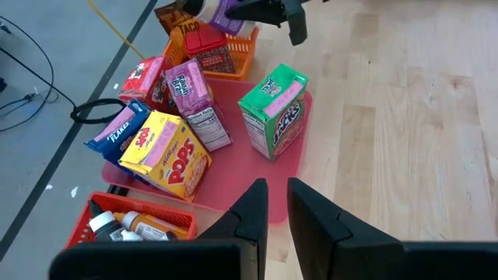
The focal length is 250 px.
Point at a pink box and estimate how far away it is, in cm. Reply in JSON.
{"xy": [198, 101], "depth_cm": 28.6}
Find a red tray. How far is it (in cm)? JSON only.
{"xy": [243, 169], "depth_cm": 37.4}
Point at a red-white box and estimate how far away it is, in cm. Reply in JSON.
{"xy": [143, 78], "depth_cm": 31.3}
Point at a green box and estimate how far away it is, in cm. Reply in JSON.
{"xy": [272, 109], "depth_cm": 27.1}
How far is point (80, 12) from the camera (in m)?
2.074
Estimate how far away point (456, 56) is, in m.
0.409
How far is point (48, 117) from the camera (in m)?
1.584
